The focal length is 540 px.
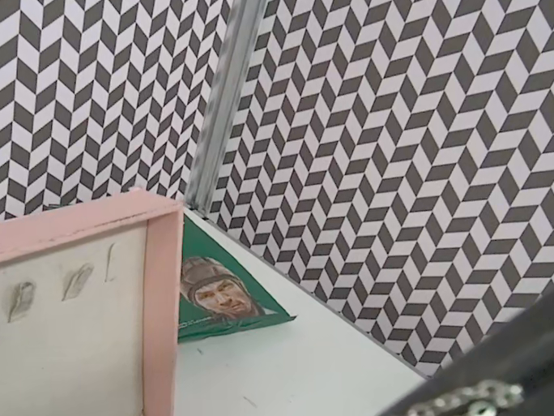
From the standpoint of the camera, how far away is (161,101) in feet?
2.44

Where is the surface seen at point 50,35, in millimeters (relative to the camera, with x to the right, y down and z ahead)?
(-236, -165, 557)

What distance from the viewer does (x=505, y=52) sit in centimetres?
64.3

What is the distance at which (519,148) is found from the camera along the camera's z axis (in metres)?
0.65

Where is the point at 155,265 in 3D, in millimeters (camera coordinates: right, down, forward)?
(-62, 28, 265)

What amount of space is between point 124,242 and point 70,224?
0.04 m

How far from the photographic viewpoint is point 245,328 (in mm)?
604

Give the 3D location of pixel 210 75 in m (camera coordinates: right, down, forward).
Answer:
(-0.101, -0.174, 0.812)

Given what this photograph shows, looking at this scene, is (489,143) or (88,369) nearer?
(88,369)

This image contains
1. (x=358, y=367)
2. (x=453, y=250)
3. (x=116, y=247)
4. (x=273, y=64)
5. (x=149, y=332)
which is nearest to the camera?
(x=116, y=247)

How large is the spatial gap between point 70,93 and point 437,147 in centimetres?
43.1

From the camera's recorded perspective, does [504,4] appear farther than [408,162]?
No

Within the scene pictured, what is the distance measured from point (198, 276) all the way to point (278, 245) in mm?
233

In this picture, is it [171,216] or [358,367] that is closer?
[171,216]

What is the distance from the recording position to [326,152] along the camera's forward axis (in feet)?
2.53

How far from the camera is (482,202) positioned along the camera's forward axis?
2.229 feet

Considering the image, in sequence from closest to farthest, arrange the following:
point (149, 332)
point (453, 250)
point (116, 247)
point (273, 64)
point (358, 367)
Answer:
point (116, 247) < point (149, 332) < point (358, 367) < point (453, 250) < point (273, 64)

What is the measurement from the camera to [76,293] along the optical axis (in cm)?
23.1

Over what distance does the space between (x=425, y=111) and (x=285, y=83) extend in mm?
190

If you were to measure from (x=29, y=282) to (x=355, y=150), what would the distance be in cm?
58.4

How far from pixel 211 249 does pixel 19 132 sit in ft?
0.84

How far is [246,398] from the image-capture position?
512mm

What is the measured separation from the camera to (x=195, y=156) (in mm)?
859
